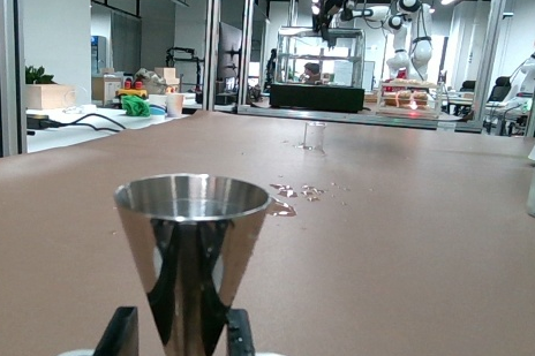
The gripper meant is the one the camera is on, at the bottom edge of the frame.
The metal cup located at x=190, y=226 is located 6.9cm from the end effector's fingertips.
